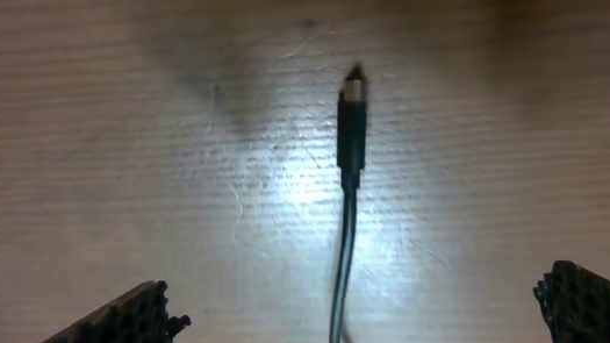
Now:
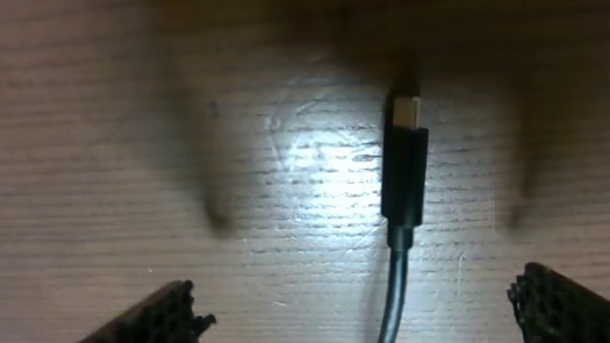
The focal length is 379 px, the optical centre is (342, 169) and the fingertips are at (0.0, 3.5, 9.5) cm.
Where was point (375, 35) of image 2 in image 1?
[330, 39]
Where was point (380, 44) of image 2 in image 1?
[334, 45]
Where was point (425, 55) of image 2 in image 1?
[369, 52]
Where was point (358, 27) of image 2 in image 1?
[318, 33]
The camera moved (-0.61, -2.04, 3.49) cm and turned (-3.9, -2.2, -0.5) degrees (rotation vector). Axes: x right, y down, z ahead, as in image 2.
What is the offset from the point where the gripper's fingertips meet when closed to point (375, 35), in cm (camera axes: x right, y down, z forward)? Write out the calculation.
In image 1: (330, 39)
Lens distortion: small
With the camera's turn undone = (330, 39) rotated by (3.9, 2.2, 0.5) degrees = (346, 9)
Shift in x = 346 − 375 = -29 px
Pixels from centre = 346 − 342 = 4 px
Depth = (focal length × move right − pixels from centre × move ahead) / shift = (379 × (-0.61) − 4 × 3.49) / (-29) = (-231.19 − 13.96) / (-29) = -245.15 / (-29) = 8.5 cm
Right of the camera = (x − centre x) × depth / focal length = (375 − 342) × 8.5 / 379 = 0.7 cm
Down from the camera = (y − centre y) × depth / focal length = (35 − 169) × 8.5 / 379 = -3.0 cm
Offset = (right, down, depth) − fingertips = (0.7, -3.0, 8.5) − (0.0, 3.5, 9.5) = (0.7, -6.5, -1.0) cm
Between the fingers? no
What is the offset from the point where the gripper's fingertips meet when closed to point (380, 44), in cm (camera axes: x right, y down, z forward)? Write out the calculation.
In image 1: (334, 45)
Lens distortion: small
With the camera's turn undone = (334, 45) rotated by (3.9, 2.2, 0.5) degrees = (350, 16)
Shift in x = 350 − 380 = -30 px
Pixels from centre = 350 − 342 = 8 px
Depth = (focal length × move right − pixels from centre × move ahead) / shift = (379 × (-0.61) − 8 × 3.49) / (-30) = (-231.19 − 27.92) / (-30) = -259.11 / (-30) = 8.6 cm
Right of the camera = (x − centre x) × depth / focal length = (380 − 342) × 8.6 / 379 = 0.9 cm
Down from the camera = (y − centre y) × depth / focal length = (44 − 169) × 8.6 / 379 = -2.8 cm
Offset = (right, down, depth) − fingertips = (0.9, -2.8, 8.6) − (0.0, 3.5, 9.5) = (0.9, -6.3, -0.9) cm
Between the fingers? no
